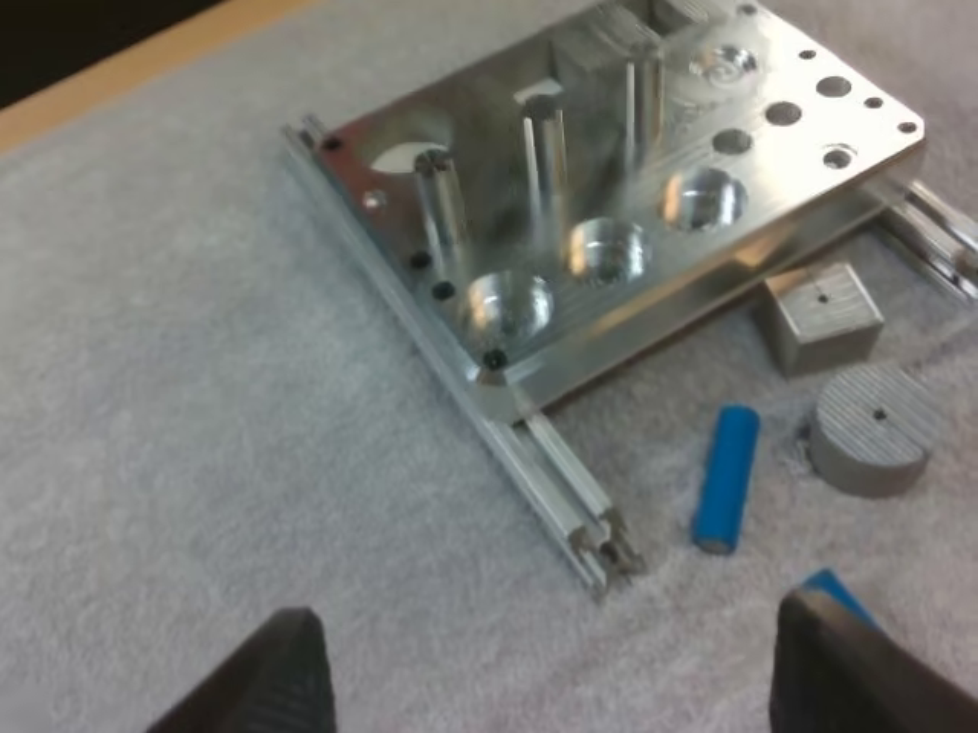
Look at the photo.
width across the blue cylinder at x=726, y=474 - 2 centimeters
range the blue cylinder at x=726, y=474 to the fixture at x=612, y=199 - 14 centimeters
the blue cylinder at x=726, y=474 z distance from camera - 39 centimeters
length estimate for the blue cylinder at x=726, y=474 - 7 centimeters
